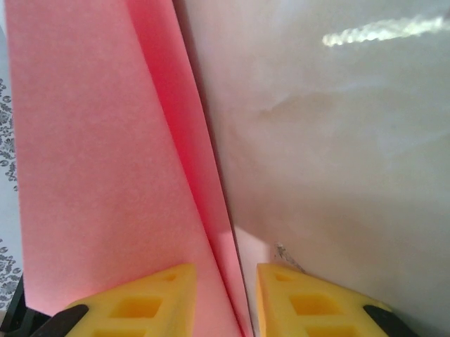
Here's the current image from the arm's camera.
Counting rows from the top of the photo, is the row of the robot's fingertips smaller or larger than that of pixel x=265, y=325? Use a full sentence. The row number is smaller for the robot's fingertips.
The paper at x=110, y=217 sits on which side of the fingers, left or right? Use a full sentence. With the gripper as reference, the paper at x=110, y=217 sits to the left.
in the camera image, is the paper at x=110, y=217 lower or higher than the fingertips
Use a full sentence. In the camera image, the paper at x=110, y=217 appears higher than the fingertips.
